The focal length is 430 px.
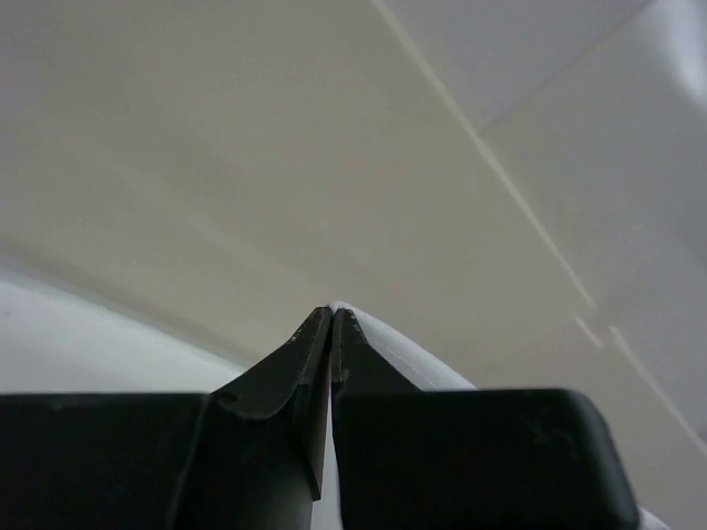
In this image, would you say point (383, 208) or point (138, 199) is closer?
point (138, 199)

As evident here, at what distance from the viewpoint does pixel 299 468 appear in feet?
0.204

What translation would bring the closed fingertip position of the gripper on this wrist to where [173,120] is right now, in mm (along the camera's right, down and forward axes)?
(-184, -182, 322)

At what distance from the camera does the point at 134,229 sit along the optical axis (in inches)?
21.96

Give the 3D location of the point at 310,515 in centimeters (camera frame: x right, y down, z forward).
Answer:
(-0.6, 4.6, 8.0)

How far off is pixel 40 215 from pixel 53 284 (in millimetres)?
109

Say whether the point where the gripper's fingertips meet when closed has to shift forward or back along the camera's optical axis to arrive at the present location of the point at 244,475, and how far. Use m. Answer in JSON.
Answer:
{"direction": "back", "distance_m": 0.106}

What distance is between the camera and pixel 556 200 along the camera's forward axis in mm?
669

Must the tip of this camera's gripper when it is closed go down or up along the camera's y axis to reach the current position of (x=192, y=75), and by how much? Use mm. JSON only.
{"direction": "up", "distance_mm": 220}

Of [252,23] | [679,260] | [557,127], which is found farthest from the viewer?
[679,260]

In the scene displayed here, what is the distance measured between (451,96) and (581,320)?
2.040ft

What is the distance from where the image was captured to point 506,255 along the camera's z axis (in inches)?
28.66

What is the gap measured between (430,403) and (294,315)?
0.704m

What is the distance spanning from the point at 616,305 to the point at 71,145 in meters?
0.991

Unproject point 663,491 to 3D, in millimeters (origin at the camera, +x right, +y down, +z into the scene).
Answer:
(550, 382, 738)

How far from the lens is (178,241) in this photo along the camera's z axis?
58.2cm

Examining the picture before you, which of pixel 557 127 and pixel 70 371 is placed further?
pixel 557 127

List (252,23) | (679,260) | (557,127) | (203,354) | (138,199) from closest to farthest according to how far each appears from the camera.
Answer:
(252,23)
(138,199)
(557,127)
(203,354)
(679,260)

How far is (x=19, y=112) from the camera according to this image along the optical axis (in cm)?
44.0

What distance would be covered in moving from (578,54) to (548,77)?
41 mm

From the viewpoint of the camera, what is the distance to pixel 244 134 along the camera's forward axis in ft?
1.630

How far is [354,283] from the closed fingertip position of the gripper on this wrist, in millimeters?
552

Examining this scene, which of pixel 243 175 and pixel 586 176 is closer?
pixel 243 175

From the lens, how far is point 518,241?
0.709 meters

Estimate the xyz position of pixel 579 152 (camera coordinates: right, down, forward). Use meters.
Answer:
(0.339, -0.172, 0.619)

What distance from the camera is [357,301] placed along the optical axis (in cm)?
73.4

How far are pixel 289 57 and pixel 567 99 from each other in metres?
0.366
